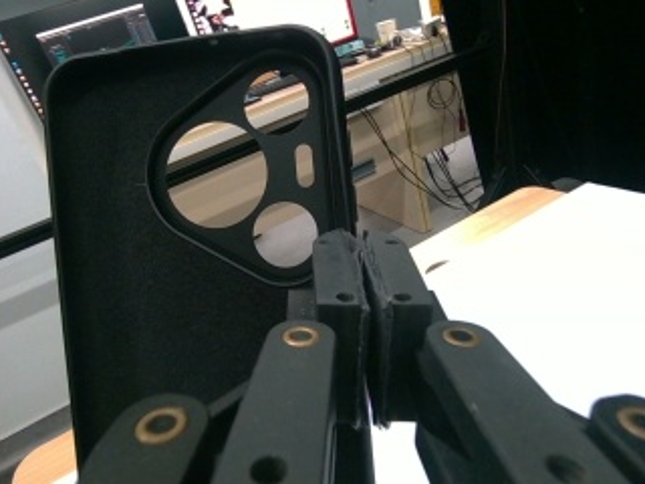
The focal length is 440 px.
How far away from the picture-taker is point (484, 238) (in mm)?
618

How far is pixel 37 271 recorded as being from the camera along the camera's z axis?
1.27m

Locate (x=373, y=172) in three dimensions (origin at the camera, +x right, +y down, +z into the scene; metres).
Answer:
(0.201, -0.274, 1.730)

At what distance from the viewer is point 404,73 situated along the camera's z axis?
1.32 meters

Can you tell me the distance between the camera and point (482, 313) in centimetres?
45.8

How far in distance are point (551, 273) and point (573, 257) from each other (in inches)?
1.46

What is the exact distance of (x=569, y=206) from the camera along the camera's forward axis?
0.59 metres

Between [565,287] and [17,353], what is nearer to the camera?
[565,287]

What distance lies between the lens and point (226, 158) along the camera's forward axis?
3.659 feet

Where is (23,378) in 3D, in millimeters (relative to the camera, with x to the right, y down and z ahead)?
(-937, 426, 1336)

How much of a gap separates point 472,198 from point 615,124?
637 millimetres

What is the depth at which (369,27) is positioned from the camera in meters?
2.12

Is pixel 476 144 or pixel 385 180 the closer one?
pixel 476 144

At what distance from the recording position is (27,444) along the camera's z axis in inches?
55.10

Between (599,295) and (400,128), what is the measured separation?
4.456ft

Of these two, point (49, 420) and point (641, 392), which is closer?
point (641, 392)

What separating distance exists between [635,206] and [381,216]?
1.63 meters
